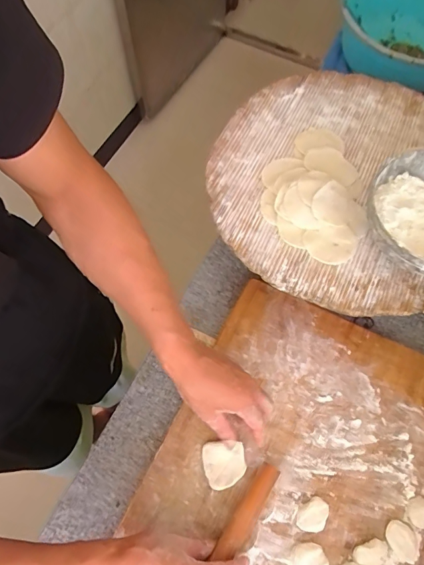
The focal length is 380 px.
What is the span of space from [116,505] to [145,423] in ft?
0.353

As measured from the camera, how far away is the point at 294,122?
613 mm

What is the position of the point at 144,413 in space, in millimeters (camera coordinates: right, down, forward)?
(-96, 188, 540)

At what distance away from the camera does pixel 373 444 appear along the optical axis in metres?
0.492

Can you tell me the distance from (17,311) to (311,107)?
532 mm

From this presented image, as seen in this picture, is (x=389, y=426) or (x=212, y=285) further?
(x=212, y=285)

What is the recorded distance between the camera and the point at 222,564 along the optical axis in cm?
39.9

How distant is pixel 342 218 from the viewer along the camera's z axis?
521mm

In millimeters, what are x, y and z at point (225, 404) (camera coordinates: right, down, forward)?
(16, 140, 425)

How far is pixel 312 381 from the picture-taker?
53.0 centimetres

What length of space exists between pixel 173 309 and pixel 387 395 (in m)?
0.331

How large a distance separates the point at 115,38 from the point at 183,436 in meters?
1.435

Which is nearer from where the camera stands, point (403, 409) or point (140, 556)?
point (140, 556)

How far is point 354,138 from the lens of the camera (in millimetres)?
598

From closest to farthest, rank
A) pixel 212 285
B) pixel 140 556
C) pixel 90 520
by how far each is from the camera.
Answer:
pixel 140 556, pixel 90 520, pixel 212 285

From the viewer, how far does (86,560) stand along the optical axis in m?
0.361

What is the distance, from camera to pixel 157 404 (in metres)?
0.544

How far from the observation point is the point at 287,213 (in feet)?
1.729

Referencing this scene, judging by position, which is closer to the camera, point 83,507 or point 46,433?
point 83,507

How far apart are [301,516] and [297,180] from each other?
0.446 meters

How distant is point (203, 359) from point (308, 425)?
19.1 centimetres

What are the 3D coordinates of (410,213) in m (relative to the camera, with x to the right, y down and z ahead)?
(0.249, -0.086, 0.471)

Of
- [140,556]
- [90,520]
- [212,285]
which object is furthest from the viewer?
[212,285]
